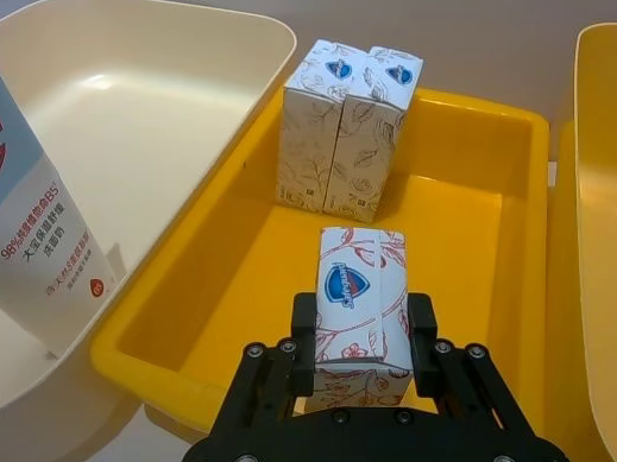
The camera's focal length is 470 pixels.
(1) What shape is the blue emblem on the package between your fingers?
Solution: The blue emblem is shaped like a shield.
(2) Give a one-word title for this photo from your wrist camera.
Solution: Sorting
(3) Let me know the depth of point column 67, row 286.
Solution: 0.226 m from the camera.
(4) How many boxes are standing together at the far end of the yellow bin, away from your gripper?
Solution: Two boxes are standing together there.
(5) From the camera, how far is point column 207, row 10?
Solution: Maybe 0.391 m.
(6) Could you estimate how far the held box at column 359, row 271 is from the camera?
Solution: About 0.170 m from the camera.
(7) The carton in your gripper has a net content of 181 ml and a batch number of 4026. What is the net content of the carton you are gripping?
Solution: The net content of the carton is 181 ml.
